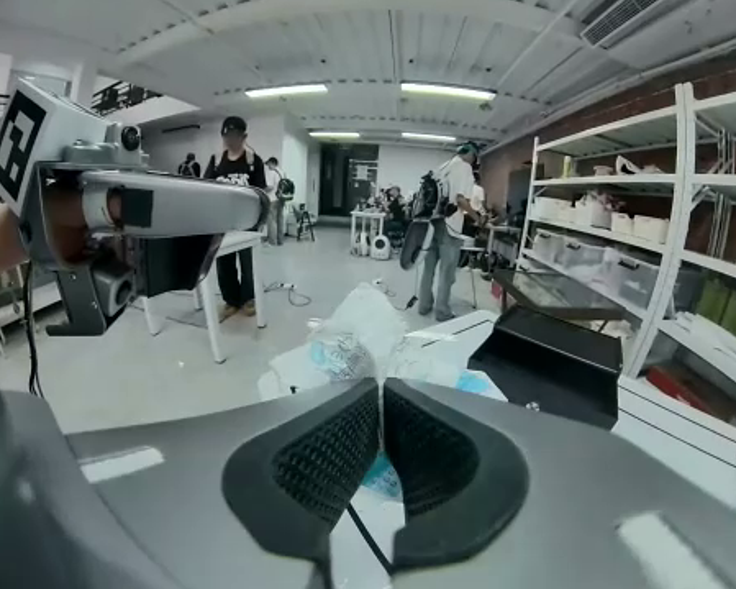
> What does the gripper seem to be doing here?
Handling clear plastic packaging
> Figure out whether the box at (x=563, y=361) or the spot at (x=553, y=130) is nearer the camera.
Looks like the box at (x=563, y=361).
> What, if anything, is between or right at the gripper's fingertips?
Crinkly clear plastic, seemingly touching the tips
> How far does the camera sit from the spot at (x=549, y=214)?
Maybe 2.16 metres.
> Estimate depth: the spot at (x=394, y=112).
About 4.27 metres from the camera.
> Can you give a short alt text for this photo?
Wide-angle view from a gripper in a bright white workshop with shelves on the right and people standing in the background.
